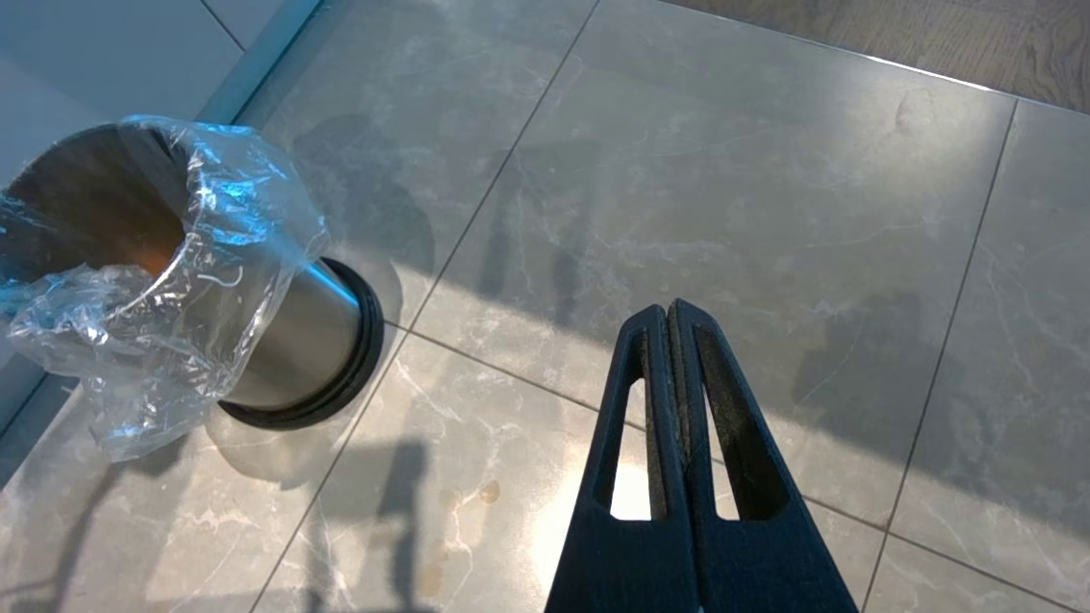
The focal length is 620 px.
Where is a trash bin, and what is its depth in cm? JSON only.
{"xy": [245, 325], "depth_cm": 51.1}
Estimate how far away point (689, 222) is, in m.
0.743
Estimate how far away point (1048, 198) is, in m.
0.709
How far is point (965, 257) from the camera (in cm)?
69.4
